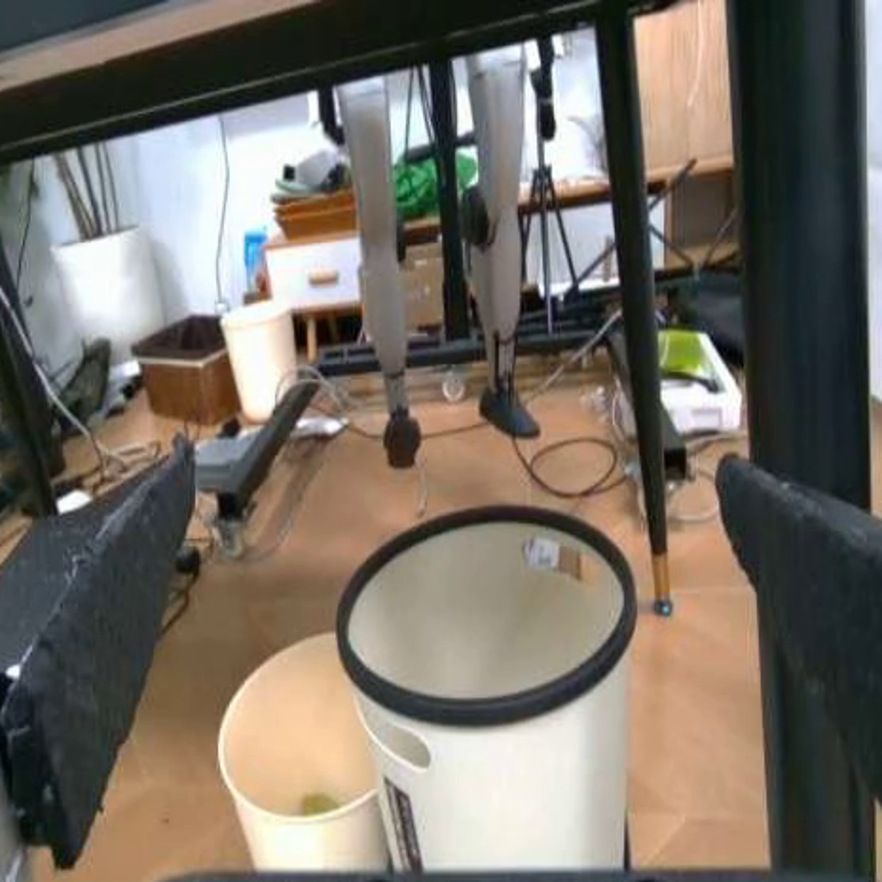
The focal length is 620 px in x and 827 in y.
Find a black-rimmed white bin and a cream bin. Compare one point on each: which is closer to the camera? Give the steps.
Black-rimmed white bin: at (486, 672), depth ≈ 59.2 cm
Cream bin: at (294, 769), depth ≈ 77.0 cm
Compare the depths: 59.2 < 77.0
Answer: black-rimmed white bin
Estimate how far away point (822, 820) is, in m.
0.31
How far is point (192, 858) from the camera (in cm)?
85.5
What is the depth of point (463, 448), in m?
1.71
